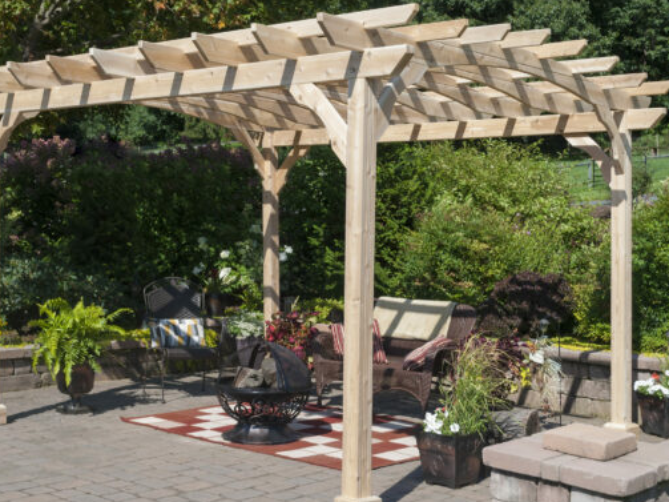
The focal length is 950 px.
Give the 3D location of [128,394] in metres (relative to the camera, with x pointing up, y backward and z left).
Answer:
(-1.41, -9.38, 2.03)

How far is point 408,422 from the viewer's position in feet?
26.6

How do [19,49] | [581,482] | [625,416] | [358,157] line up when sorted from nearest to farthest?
1. [581,482]
2. [358,157]
3. [625,416]
4. [19,49]

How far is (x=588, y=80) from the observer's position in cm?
719

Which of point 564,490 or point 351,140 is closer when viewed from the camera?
point 564,490

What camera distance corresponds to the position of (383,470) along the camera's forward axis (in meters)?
6.47

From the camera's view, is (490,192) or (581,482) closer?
(581,482)

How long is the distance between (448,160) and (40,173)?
547 cm

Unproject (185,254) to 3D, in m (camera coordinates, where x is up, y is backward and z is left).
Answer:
(-0.05, -12.40, 1.93)

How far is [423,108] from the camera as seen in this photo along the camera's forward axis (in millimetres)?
8398

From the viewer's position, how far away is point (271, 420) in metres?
7.30

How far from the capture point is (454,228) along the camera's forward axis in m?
10.5

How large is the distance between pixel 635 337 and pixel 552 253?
1800 mm

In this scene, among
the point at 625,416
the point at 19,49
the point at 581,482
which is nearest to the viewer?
the point at 581,482

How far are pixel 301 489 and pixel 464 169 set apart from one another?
24.7 feet

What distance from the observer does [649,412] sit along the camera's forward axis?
307 inches

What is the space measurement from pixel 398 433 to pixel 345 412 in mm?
2353

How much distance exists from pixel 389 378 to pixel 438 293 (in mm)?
3138

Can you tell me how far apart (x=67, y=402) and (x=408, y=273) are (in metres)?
3.98

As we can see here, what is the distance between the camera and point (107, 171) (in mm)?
12208

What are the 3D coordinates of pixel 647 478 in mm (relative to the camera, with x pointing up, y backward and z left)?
(-1069, -4466, -1469)

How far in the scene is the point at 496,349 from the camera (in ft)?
25.9

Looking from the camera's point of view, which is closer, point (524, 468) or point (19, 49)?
point (524, 468)
